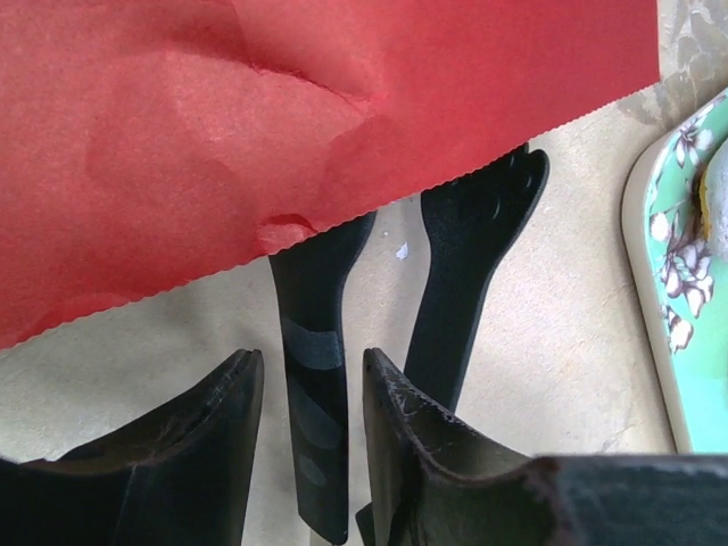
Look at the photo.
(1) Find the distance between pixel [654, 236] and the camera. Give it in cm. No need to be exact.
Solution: 27 cm
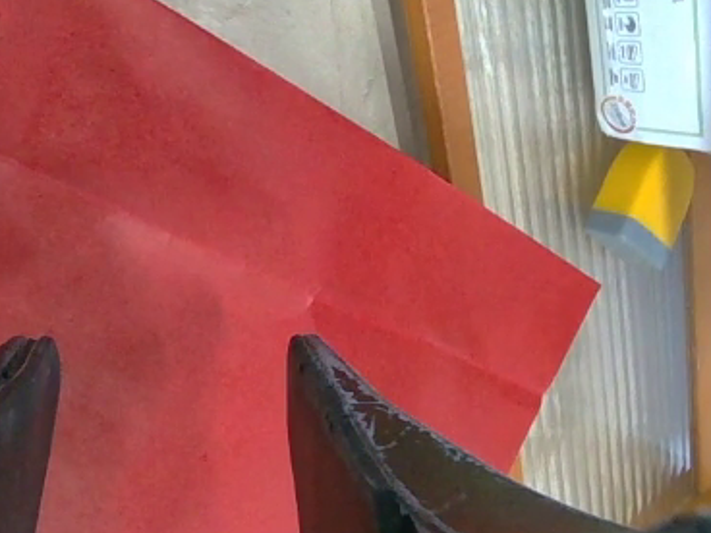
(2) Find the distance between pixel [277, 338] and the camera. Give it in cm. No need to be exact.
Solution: 21 cm
